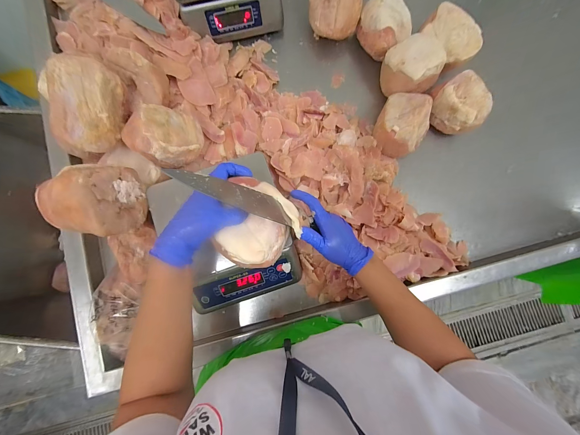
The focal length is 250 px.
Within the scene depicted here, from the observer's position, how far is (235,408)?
221 mm

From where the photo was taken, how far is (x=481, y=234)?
572mm

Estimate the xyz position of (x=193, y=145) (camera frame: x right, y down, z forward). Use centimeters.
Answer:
(-19.5, -14.5, 49.4)

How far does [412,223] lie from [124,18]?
0.743 m

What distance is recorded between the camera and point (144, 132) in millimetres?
426

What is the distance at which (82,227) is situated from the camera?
0.377 meters

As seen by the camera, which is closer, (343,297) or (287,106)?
(343,297)

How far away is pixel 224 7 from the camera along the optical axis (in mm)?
542

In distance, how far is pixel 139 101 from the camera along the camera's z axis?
1.561ft

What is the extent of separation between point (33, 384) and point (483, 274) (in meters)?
2.031

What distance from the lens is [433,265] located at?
0.509 meters

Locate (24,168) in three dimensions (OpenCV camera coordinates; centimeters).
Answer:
(-102.7, -19.0, 94.8)

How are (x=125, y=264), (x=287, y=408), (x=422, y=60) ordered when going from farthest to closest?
(x=422, y=60) → (x=125, y=264) → (x=287, y=408)

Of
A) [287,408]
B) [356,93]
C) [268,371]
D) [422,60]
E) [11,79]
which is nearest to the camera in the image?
[287,408]

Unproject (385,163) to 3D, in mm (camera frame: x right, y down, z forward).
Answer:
(214, -120, 549)

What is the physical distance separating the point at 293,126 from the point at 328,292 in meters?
0.367

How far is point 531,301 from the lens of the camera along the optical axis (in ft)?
4.455

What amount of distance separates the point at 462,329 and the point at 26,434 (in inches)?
90.59

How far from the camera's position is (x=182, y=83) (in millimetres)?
526

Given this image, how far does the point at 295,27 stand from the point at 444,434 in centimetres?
78.8

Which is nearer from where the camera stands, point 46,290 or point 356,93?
point 356,93

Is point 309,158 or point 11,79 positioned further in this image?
point 11,79

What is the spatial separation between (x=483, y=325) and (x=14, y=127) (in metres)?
2.355
